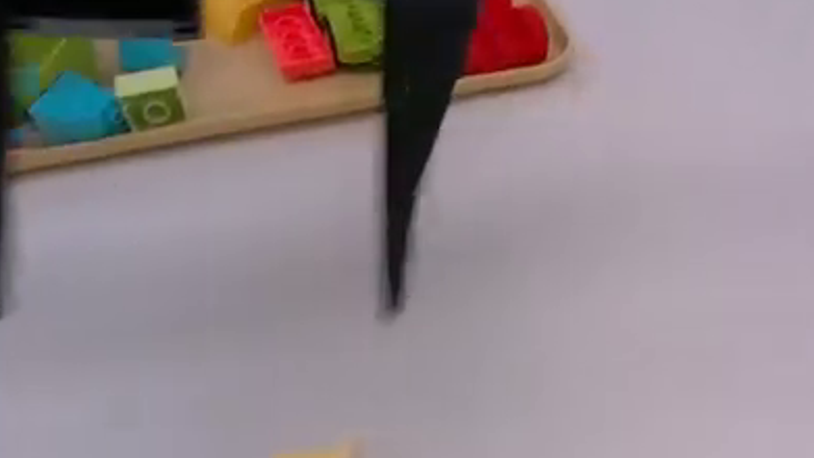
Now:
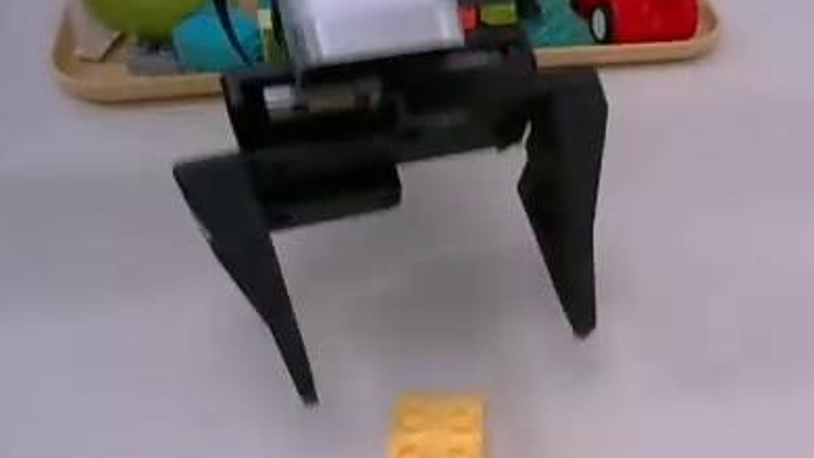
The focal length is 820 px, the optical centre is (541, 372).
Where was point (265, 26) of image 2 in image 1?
[123, 92]
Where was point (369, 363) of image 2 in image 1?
[241, 427]
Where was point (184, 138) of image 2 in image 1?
[53, 211]
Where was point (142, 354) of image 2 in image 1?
[25, 439]
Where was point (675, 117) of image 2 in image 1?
[528, 147]
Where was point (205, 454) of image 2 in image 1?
out of view
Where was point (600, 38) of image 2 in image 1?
hidden
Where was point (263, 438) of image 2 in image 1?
out of view
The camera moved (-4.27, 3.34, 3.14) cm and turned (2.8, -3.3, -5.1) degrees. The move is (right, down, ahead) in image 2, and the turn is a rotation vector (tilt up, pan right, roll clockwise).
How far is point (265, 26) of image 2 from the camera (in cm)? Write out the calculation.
In image 1: (123, 92)
Lens distortion: small
With the camera's turn undone = (123, 92) rotated by (-2.8, 3.3, 5.1) degrees = (210, 110)
Disparity in y = 110 - 26 = 84 px
Pixels from centre = 110 - 372 = -262 px
Depth = (focal length · move down - pixels from centre · move ahead) / disparity = (820 · 3.34 - (-262) · 3.14) / 84 = (2738.8 - (-822.68)) / 84 = 3561.48 / 84 = 42.4 cm
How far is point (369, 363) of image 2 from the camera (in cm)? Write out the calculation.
In image 1: (241, 427)
Lens distortion: small
With the camera's turn undone = (241, 427) rotated by (-2.8, 3.3, 5.1) degrees = (287, 441)
Disparity in x = 287 - 369 = -82 px
Pixels from centre = 287 - 541 = -254 px
Depth = (focal length · move right - pixels from centre · move ahead) / disparity = (820 · (-4.27) - (-254) · 3.14) / (-82) = (-3501.4 - (-797.56)) / (-82) = -2703.84 / (-82) = 33.0 cm
